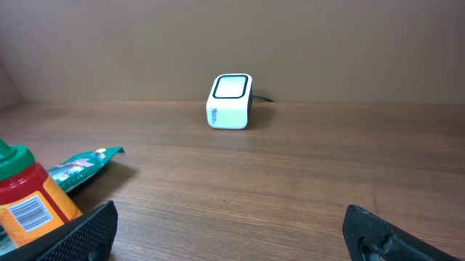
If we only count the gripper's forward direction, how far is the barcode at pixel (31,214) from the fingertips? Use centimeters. 10.1
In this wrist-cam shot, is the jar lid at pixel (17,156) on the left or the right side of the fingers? left
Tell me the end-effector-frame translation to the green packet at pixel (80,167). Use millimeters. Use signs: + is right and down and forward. [-238, 136, 236]
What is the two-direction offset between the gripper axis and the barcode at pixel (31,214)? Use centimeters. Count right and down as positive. [-19.6, 10.0]
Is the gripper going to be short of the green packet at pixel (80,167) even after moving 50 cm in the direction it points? No.
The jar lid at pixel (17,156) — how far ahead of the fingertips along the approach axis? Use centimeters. 11.8
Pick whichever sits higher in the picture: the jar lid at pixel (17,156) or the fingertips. The jar lid at pixel (17,156).
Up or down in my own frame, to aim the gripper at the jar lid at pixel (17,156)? down
